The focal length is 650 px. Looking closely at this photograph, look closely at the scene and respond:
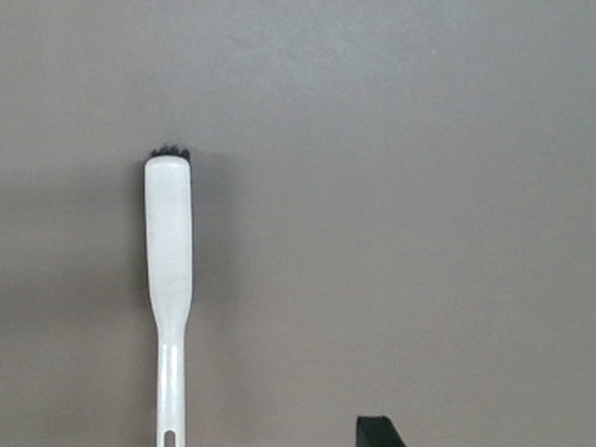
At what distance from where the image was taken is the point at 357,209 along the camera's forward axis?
61.9cm

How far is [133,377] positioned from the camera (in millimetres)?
626

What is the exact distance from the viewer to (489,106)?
0.613m

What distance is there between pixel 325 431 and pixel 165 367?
0.600 feet

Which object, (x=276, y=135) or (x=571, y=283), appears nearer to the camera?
(x=276, y=135)

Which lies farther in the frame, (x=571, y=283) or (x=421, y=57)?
(x=571, y=283)

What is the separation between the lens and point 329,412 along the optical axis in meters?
0.658

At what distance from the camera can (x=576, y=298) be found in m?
0.664

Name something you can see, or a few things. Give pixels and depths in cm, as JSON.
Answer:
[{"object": "brush", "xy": [167, 293], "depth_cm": 57.0}]

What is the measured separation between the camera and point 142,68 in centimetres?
56.3

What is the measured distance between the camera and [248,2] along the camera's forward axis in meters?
0.564

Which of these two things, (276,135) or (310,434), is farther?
(310,434)

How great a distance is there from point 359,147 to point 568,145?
19.2 cm

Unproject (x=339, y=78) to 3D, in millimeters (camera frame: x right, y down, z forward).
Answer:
(36, -131, 589)

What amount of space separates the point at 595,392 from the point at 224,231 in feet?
1.306

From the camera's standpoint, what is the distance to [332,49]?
0.583 m

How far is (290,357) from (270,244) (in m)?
0.114

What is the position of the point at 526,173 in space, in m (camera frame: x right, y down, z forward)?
(0.208, -0.047, 0.631)
